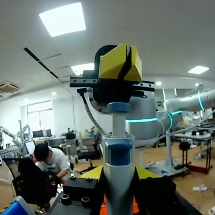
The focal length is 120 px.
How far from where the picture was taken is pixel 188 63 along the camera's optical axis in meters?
2.893

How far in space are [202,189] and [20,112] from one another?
23.206 ft

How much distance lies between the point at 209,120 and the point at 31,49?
21.843ft

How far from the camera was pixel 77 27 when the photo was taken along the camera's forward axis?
152.1cm

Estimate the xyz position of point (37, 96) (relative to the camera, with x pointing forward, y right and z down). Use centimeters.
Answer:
(434.2, -279.9, -50.2)

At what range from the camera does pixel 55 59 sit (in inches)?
93.72

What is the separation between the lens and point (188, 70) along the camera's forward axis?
3370 mm

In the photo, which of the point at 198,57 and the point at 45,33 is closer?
the point at 45,33

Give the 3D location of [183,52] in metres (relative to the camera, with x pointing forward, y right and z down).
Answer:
(2.353, 1.794, -1.403)

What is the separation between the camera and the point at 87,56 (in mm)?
2528

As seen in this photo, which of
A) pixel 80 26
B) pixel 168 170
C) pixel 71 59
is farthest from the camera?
pixel 71 59

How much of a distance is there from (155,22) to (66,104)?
15.559ft

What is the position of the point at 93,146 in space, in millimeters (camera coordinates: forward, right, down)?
(2749, -332, 894)

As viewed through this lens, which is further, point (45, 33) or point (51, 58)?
point (51, 58)

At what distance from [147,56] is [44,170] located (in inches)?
123.54

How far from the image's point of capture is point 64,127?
5.153 m

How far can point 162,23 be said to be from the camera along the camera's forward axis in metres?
1.527

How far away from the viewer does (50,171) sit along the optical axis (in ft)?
4.874

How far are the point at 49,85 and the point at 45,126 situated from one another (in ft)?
7.614

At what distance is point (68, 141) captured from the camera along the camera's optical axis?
2.931 m

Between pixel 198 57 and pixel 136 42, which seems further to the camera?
pixel 198 57

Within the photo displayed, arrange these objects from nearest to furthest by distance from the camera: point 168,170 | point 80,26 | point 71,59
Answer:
point 80,26 → point 168,170 → point 71,59

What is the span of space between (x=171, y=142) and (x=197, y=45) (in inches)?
160.76
